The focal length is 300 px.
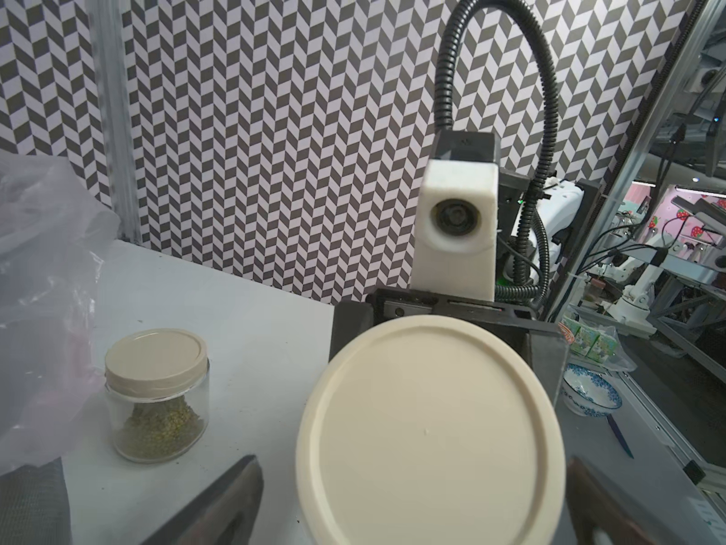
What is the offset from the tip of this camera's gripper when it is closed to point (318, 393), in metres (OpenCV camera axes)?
(-0.023, -0.019, 0.004)

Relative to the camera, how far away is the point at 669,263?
539 millimetres

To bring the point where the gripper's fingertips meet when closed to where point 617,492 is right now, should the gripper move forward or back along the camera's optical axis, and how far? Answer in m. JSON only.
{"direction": "back", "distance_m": 0.026}

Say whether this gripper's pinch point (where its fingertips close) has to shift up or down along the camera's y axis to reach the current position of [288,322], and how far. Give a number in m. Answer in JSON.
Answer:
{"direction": "down", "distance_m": 0.038}

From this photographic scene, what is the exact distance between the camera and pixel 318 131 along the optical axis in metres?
0.637

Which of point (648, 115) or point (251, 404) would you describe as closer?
point (251, 404)

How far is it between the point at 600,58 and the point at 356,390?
0.714 m

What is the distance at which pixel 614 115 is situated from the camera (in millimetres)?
542

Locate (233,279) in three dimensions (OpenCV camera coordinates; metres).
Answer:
(-0.277, 0.019, 0.695)

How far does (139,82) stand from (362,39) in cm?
45.2

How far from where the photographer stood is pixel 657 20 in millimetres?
488

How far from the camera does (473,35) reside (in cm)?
53.8

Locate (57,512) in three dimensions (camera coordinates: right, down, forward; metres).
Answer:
(-0.213, 0.157, 0.228)

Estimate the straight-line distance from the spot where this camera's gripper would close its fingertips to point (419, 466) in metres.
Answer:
0.014

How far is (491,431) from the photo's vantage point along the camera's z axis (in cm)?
8.3

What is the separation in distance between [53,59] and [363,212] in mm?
573

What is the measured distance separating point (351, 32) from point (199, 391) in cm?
59.0

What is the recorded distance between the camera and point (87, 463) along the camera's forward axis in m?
0.323

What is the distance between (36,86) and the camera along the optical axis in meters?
0.589

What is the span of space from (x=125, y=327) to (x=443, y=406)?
0.567 m

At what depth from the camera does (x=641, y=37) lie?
1.636 ft

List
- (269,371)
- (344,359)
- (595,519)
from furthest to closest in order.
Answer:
(269,371) → (344,359) → (595,519)

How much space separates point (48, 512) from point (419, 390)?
0.281 metres

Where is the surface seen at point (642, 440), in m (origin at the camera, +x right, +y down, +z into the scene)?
(0.522, 0.294, 0.506)

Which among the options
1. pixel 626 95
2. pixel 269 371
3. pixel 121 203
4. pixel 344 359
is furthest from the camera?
pixel 121 203

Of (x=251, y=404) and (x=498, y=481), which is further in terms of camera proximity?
(x=251, y=404)
